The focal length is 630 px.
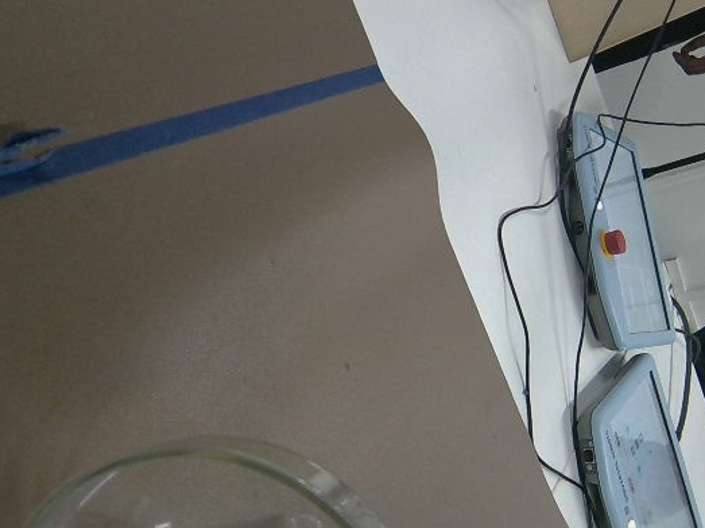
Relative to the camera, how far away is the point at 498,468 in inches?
13.75

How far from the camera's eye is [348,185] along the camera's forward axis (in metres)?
0.30

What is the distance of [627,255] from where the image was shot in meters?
0.79

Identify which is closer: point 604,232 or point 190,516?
point 190,516

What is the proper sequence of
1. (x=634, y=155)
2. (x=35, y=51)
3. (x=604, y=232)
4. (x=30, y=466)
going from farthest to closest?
(x=634, y=155) > (x=604, y=232) > (x=35, y=51) > (x=30, y=466)

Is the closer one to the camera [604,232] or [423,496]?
[423,496]

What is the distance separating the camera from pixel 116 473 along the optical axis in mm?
198

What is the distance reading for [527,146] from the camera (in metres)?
0.70

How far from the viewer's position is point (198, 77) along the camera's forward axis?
25.5 centimetres

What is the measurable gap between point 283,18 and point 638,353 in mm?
667

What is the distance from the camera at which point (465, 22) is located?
0.65 m

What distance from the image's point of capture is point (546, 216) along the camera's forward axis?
700 mm

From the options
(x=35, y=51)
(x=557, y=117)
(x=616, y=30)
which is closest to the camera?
(x=35, y=51)

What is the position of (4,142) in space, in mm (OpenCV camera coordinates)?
(-106, -37, 195)

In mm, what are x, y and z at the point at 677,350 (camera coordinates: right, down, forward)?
(500, 134, 947)

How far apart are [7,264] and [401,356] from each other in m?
0.18

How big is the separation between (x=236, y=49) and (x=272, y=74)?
0.02 m

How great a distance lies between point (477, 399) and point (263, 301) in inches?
6.09

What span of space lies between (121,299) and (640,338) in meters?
0.70

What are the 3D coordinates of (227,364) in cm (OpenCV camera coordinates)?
(-4.7, 3.8, 23.6)

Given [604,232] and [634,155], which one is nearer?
[604,232]

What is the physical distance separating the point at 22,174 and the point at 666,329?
0.84 meters

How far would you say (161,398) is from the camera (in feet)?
0.70
